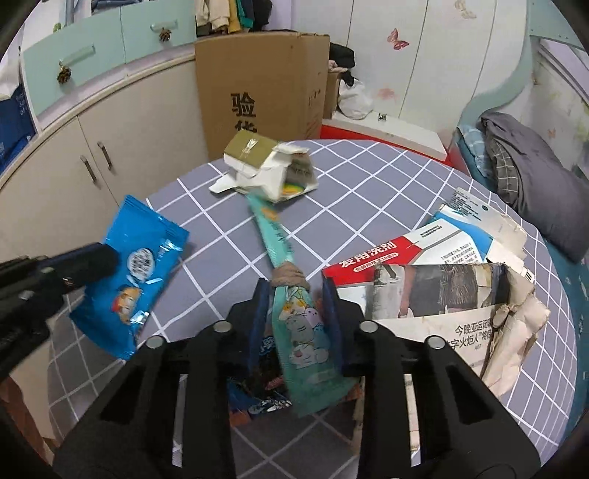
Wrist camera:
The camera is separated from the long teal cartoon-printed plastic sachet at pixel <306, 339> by 10 cm.
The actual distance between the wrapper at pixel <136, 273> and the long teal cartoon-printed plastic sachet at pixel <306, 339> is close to 11 cm.
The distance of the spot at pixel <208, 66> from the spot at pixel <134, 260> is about 84 cm.
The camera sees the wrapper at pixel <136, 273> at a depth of 11 cm.
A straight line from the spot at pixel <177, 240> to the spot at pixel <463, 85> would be 150 cm long.
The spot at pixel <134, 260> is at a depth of 11 cm.
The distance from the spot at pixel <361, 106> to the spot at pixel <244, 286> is 118 cm.
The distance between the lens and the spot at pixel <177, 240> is 13 cm.
